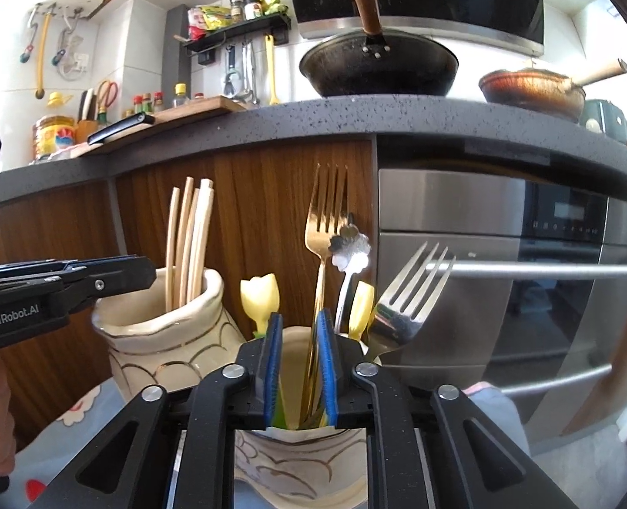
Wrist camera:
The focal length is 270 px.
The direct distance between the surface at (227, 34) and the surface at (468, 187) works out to 93.8cm.
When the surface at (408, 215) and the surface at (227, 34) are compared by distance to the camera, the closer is the surface at (408, 215).
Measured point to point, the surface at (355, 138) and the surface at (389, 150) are 4.8cm apart.
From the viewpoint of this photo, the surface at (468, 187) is 27.9cm away.
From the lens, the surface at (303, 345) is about 15.1cm away.
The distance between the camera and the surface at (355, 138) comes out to 29.4cm.
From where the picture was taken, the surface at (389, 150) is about 30.7cm away.
